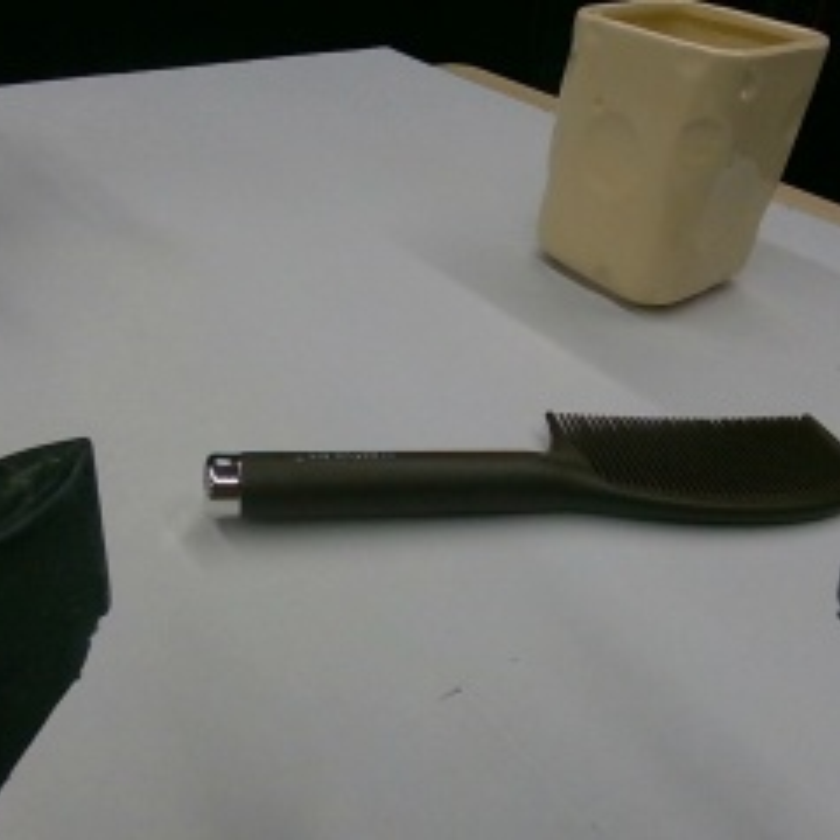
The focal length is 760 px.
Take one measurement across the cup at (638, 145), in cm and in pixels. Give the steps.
Actual size: about 9.9 cm
Endpoints: (556, 125), (780, 181)
Size in the image = sqrt((780 - 556)^2 + (181 - 125)^2) = 231 px
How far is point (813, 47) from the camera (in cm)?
29.2
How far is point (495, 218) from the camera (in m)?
0.407
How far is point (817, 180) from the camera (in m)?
1.813
